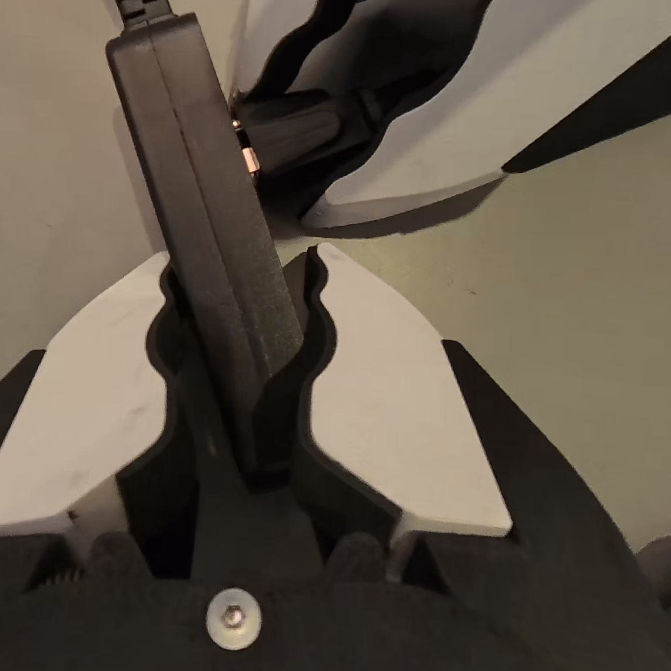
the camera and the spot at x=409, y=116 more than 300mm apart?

No.

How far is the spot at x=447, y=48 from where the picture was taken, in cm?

15.2

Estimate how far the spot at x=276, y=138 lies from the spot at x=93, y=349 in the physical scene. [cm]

6.8

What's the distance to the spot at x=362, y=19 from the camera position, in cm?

14.7

